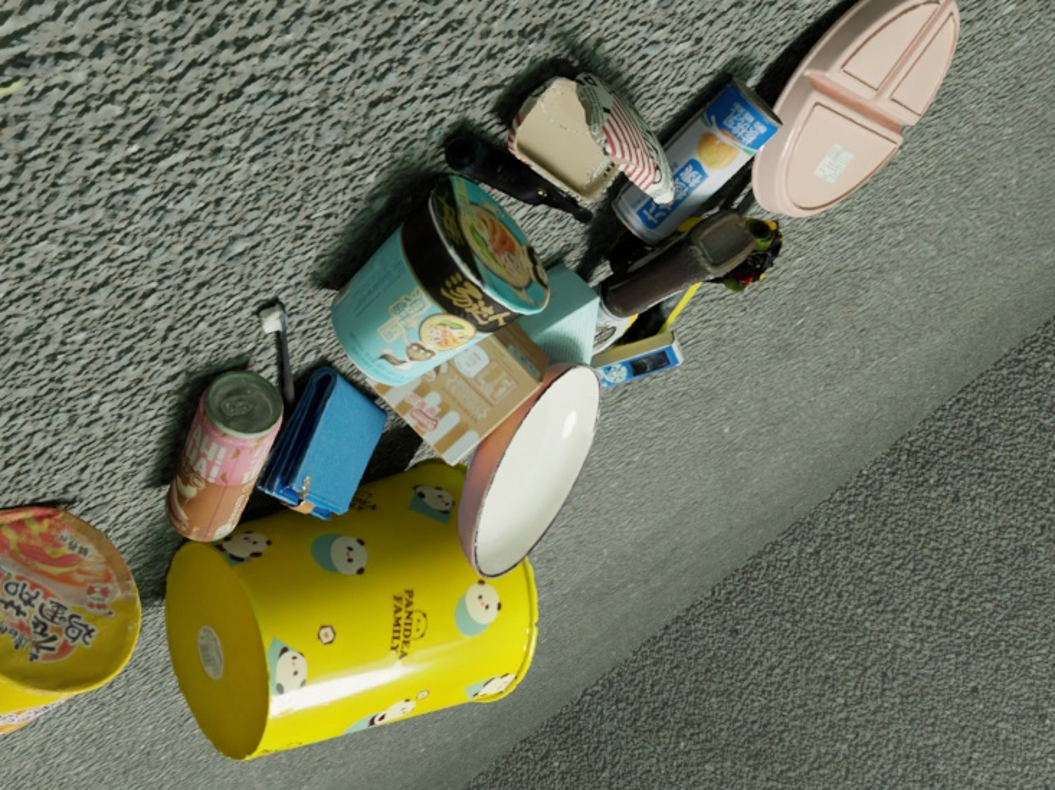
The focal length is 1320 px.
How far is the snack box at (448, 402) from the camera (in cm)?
98.6
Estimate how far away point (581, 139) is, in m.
0.851
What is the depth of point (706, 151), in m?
0.984
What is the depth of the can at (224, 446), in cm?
95.1
